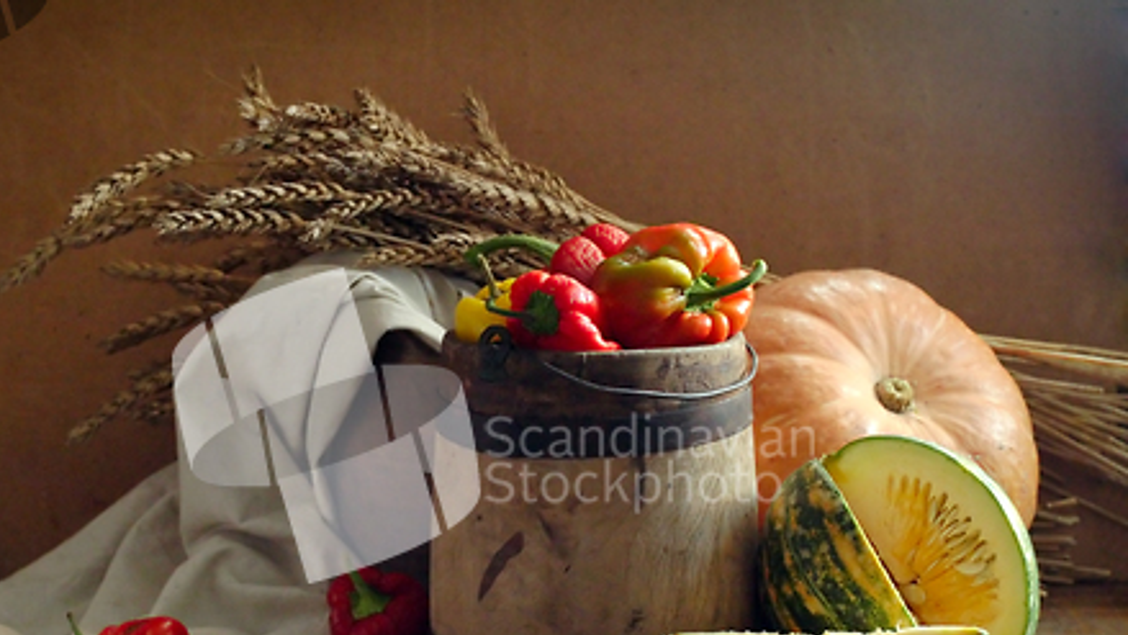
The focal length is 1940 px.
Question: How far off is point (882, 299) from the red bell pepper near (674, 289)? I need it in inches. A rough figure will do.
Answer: 13

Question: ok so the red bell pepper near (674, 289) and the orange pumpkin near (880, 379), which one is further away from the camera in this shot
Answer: orange pumpkin

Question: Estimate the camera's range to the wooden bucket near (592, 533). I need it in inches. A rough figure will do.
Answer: 51

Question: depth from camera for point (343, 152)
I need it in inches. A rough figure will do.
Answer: 58

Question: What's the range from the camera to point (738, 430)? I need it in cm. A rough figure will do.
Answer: 134

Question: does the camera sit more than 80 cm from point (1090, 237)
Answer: Yes

